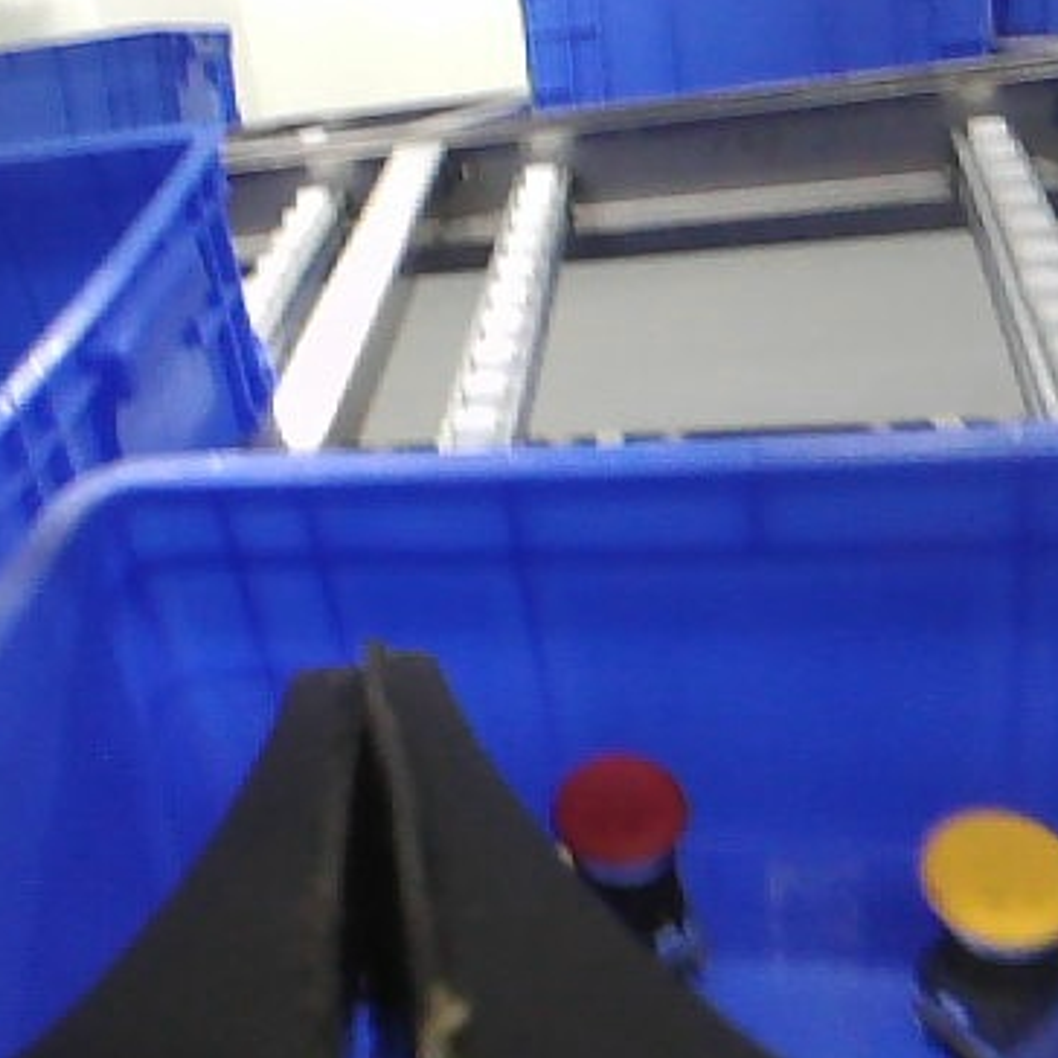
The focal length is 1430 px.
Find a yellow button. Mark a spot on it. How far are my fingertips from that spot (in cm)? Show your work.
Where the fingertips would meet: pixel (374, 772), depth ≈ 11.7 cm
Yellow button: pixel (1001, 879), depth ≈ 36.6 cm
Forward = object depth - fingertip depth = 36.6 - 11.7 = 24.9 cm
Right of the fingertips ≈ 16.5 cm
Down from the fingertips ≈ 9.5 cm
Distance = √(forward² + right² + down²) = √(24.9² + 16.5² + 9.5²) = 31.3 cm
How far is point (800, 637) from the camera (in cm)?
42.9
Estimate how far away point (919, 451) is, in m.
0.39
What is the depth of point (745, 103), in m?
1.04
